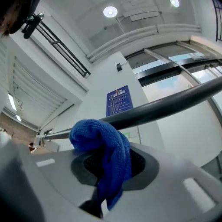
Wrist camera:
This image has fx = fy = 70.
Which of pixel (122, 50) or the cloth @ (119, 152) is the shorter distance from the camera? the cloth @ (119, 152)
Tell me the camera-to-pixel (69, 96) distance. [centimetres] 113.0 centimetres
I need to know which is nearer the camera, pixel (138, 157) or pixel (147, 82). pixel (138, 157)
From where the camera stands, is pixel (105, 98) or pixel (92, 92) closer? pixel (105, 98)
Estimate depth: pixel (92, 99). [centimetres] 104.5 centimetres
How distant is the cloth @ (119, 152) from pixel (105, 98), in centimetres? 81.1 centimetres
